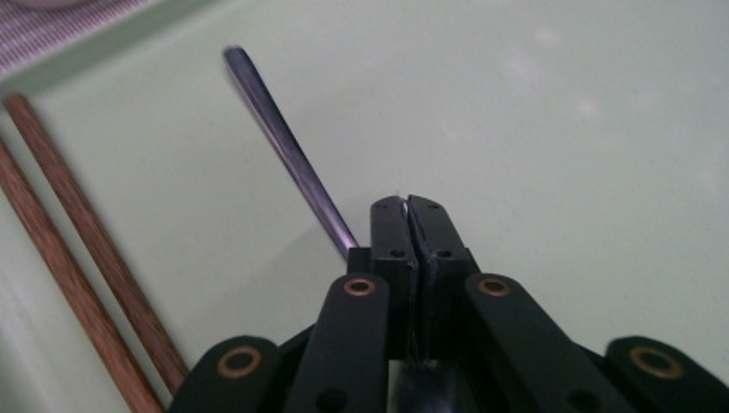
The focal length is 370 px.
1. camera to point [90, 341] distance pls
10.5 centimetres
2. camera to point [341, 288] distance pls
7.1 centimetres
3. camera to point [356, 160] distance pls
13.3 centimetres
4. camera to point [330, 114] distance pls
14.2 centimetres
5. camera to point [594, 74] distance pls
15.5 centimetres
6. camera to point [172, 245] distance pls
11.8 centimetres
